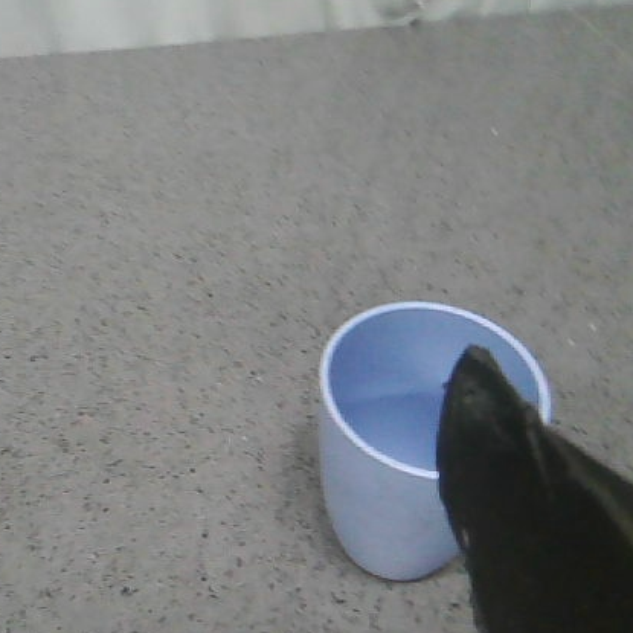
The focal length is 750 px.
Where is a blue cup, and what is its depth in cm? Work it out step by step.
Location: (389, 360)
Opposite edges: (335, 530), (482, 318)
Size in the image = sqrt((482 - 335)**2 + (530 - 318)**2) = 258 px
Physical size ~ 10.6 cm
Distance from the camera = focal length * physical size / size in the image = 750 * 10.6 / 258 = 30.8 cm
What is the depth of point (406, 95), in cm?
61.4
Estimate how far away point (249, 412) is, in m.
0.387
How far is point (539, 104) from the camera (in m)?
0.598
